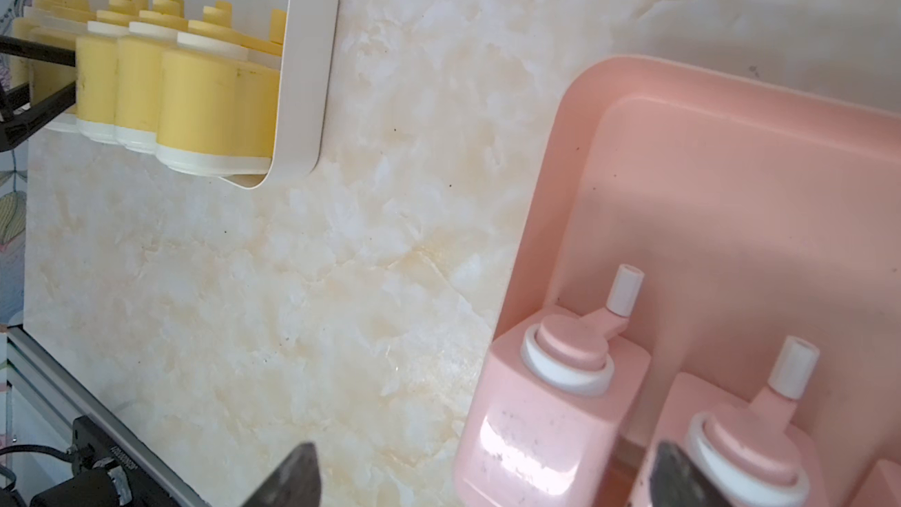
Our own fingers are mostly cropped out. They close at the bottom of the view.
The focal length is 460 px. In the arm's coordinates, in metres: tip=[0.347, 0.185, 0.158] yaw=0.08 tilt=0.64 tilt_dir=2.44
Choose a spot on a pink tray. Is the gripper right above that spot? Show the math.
Pink tray: at (841, 217)
Where the gripper would land: (590, 360)
Error right in the image ≈ 0.081 m
Error up in the image ≈ 0.047 m
Image right, in the arm's axes = (cos(yaw), sin(yaw)) = (cos(0.08), sin(0.08)) = (0.997, 0.080)
Image up, in the arm's axes = (-sin(yaw), cos(yaw)) = (-0.080, 0.997)
Move = error right * image right + error up * image up = 0.081 * (0.997, 0.080) + 0.047 * (-0.080, 0.997) = (0.077, 0.053) m
Goal = tip + move = (0.347, 0.185) + (0.077, 0.053) = (0.424, 0.238) m
Length of the move = sqrt(0.077^2 + 0.053^2) = 0.093 m
Lined up (within 0.02 m)? 0.093 >= 0.02, so no
